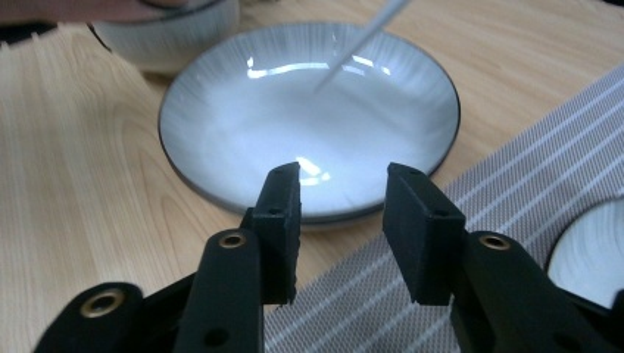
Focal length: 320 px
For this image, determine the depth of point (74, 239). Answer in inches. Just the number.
7
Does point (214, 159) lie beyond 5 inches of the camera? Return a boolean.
True
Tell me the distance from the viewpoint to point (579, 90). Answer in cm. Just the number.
25
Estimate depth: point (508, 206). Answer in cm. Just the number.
18
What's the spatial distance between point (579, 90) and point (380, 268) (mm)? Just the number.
227
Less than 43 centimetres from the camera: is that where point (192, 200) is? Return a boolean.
True
